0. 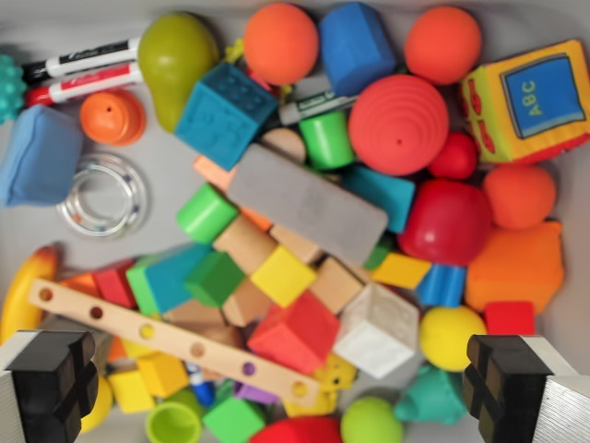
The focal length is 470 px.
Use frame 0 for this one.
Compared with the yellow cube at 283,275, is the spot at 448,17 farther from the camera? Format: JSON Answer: {"answer": false}
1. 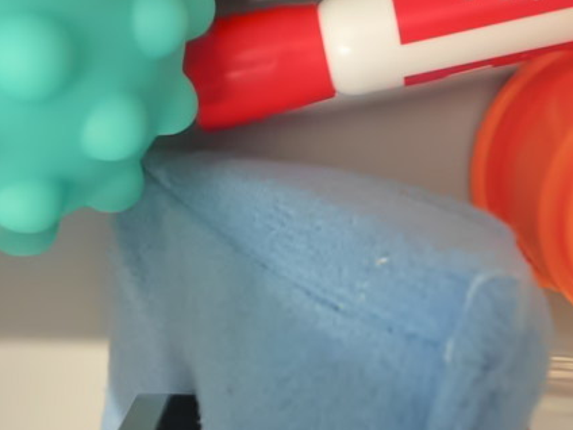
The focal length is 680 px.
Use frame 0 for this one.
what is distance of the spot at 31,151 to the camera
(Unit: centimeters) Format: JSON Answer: {"answer_cm": 36}
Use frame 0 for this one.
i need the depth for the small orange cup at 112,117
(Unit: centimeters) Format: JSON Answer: {"answer_cm": 40}
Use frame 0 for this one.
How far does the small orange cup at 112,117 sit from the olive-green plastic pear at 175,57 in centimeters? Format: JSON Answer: {"answer_cm": 8}
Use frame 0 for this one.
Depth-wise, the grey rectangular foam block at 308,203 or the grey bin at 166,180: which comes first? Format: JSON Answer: {"answer": "grey rectangular foam block"}
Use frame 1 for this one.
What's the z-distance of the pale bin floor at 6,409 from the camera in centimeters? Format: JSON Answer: {"answer_cm": 14}
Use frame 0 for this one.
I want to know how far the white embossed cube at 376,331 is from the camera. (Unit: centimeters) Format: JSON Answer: {"answer_cm": 41}
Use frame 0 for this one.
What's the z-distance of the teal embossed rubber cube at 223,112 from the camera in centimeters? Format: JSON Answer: {"answer_cm": 35}
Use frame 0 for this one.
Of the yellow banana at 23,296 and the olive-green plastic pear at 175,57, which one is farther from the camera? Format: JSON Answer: {"answer": "yellow banana"}
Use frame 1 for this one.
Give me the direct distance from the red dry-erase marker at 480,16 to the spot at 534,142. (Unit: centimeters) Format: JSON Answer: {"answer_cm": 2}
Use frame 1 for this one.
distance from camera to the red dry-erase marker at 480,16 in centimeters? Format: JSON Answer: {"answer_cm": 10}
